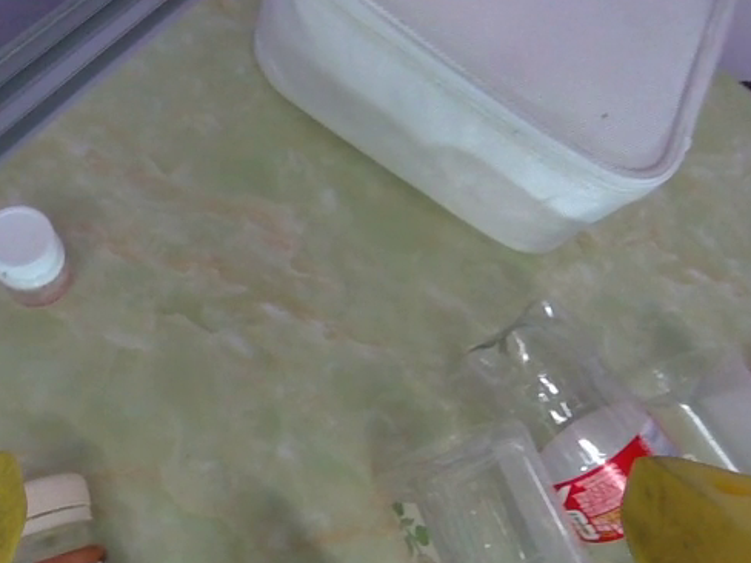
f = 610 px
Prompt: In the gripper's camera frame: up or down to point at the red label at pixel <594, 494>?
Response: Down, in the image.

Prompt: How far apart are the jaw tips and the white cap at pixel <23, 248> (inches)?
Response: Something like 6.8 in.

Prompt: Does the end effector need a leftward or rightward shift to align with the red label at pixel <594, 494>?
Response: Easy: right.

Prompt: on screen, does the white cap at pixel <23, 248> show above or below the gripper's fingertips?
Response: The white cap at pixel <23, 248> appears above the gripper's fingertips in the camera image.

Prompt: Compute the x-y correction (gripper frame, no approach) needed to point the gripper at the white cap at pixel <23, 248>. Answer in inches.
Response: Move the gripper 4.4 in to the left and 1.3 in down.

